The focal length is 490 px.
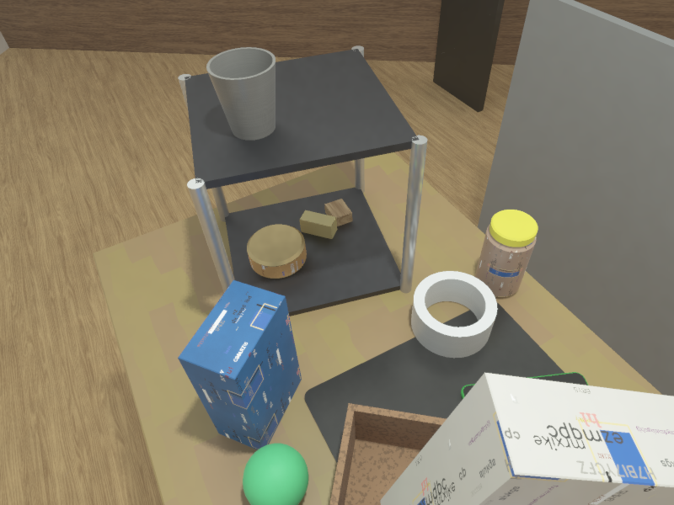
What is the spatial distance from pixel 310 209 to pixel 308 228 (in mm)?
60

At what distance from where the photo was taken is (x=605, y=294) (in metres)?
1.02

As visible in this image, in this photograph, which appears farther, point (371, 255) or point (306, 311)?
point (371, 255)

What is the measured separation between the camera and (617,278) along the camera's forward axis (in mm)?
971

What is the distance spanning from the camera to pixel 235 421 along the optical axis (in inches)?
19.98

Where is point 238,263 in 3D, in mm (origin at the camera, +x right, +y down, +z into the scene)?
(-149, 17, 733)

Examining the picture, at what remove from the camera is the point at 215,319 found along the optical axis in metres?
0.47

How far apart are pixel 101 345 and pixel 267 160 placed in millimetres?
1403

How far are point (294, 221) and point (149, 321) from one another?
26.6 centimetres

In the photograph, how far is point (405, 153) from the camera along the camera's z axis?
2.29 meters

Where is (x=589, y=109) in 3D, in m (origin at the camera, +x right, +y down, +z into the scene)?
(0.455, -0.257, 0.881)

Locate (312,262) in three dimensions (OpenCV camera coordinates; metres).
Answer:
(-0.037, 0.014, 0.729)

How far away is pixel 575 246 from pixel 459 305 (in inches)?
19.84

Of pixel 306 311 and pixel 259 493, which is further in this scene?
pixel 306 311

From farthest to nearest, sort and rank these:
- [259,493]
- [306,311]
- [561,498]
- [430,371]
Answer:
[306,311] → [430,371] → [259,493] → [561,498]

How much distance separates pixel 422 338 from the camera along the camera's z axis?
623mm

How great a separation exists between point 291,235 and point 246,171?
23.6cm

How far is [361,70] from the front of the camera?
0.62m

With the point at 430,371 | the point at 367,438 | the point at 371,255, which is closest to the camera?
the point at 367,438

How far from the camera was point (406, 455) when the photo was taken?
1.754ft

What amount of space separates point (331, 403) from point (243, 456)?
115 millimetres

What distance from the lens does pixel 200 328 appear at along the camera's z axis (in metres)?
0.46

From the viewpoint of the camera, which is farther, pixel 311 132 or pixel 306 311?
pixel 306 311
